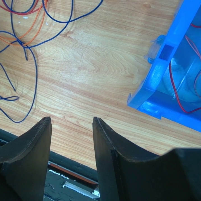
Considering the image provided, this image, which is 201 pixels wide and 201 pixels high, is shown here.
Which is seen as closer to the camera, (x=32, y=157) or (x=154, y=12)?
(x=32, y=157)

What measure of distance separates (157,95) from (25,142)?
0.620 ft

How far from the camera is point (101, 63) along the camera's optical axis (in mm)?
265

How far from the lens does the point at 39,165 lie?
3.61 inches

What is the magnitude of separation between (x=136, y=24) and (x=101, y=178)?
0.683 ft

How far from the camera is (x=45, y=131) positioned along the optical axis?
11.0 cm

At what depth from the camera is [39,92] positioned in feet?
0.96

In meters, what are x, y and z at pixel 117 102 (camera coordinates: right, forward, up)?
(0.024, 0.277, -0.003)

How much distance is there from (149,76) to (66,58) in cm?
15.7

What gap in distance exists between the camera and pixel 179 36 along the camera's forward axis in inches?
5.51

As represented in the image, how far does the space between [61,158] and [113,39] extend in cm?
22.3

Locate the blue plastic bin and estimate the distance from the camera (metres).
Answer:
(189, 121), 0.212 metres

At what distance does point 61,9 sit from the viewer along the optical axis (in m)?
0.25

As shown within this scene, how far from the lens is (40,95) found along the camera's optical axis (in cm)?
29.5

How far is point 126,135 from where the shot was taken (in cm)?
28.8

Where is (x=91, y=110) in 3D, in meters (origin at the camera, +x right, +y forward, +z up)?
(-0.015, 0.286, -0.015)

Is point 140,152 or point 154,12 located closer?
point 140,152

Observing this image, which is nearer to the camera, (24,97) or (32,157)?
(32,157)
